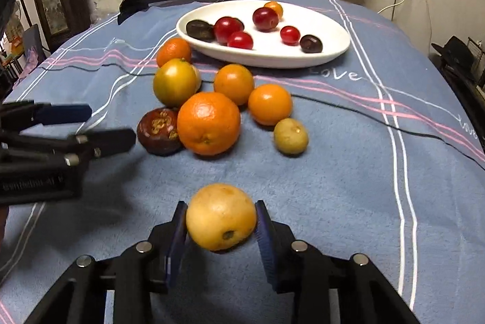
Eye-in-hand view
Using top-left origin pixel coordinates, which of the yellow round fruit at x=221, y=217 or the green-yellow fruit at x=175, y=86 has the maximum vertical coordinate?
the yellow round fruit
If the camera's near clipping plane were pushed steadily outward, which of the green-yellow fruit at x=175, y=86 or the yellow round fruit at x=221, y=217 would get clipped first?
the yellow round fruit
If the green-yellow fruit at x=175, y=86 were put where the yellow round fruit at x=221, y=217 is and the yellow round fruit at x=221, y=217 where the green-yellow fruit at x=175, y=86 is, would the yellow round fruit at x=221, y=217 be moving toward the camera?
no
